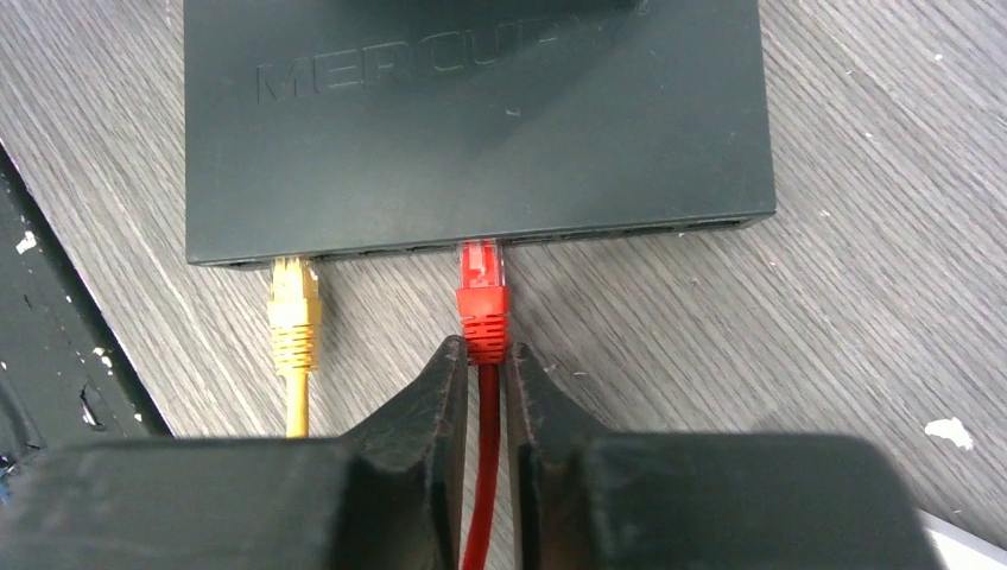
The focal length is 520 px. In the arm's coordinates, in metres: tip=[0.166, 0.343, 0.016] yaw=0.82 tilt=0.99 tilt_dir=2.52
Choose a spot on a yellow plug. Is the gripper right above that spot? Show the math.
Yellow plug: pixel (295, 305)
Going straight down, the gripper lands at: (486, 353)
Error right in the picture: about -0.053 m
Error up in the picture: about 0.013 m
Picture right, in the arm's axes = (cos(yaw), sin(yaw)) = (cos(0.82), sin(0.82)) = (0.682, 0.731)
Picture up, in the arm's axes = (-sin(yaw), cos(yaw)) = (-0.731, 0.682)
Move = error right * picture right + error up * picture up = -0.053 * (0.682, 0.731) + 0.013 * (-0.731, 0.682) = (-0.046, -0.030) m
New position = tip + move = (0.166, 0.343) + (-0.046, -0.030) = (0.120, 0.313) m
Distance to move = sqrt((-0.046)^2 + (-0.030)^2) = 0.055 m
Lined up (within 0.02 m)? 0.055 >= 0.02, so no
